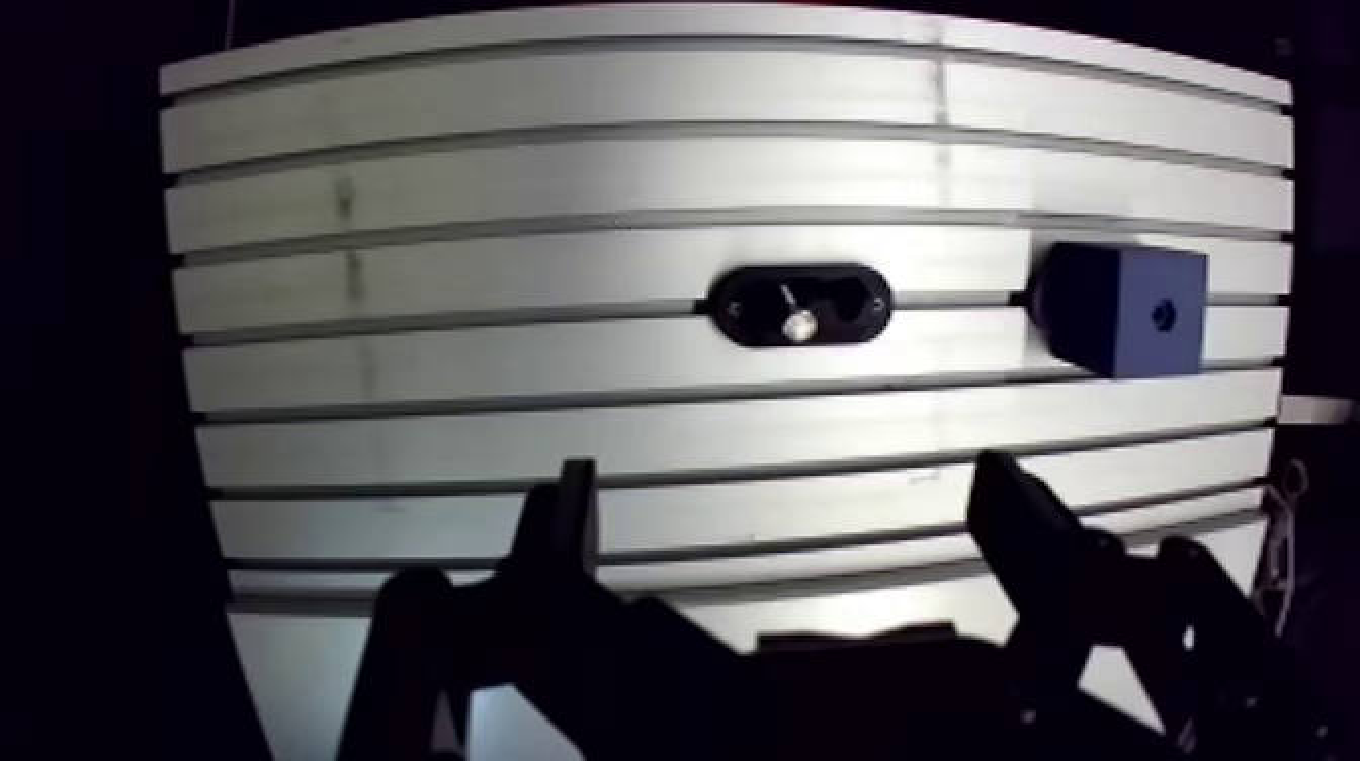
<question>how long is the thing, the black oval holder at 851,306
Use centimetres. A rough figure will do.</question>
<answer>About 11 centimetres.</answer>
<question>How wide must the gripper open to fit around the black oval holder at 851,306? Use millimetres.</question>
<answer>It's about 44 millimetres across.</answer>
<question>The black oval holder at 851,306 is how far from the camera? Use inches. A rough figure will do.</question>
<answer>Estimated at 17 inches.</answer>
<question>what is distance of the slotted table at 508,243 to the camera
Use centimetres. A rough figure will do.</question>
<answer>Maybe 42 centimetres.</answer>
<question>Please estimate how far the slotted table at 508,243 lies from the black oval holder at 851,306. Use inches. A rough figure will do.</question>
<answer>About 8 inches, straight-line.</answer>
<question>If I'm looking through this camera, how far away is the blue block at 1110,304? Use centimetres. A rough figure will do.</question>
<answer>38 centimetres or so.</answer>
